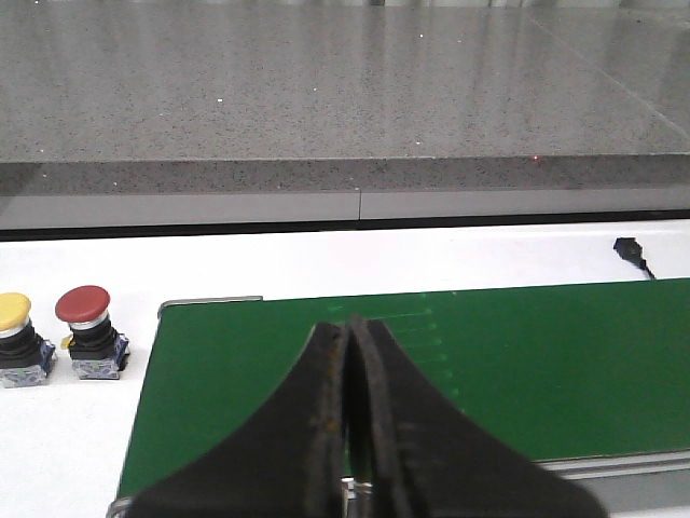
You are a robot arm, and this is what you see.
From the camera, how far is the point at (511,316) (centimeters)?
About 40.7 centimeters.

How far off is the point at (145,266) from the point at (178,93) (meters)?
Roughly 0.241 meters.

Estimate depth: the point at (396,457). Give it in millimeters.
About 65 millimeters from the camera.

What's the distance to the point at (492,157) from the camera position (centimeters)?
About 55.6 centimeters.

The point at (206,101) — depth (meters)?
The point at (206,101) sits about 0.648 meters away.

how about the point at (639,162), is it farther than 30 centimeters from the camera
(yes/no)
Yes

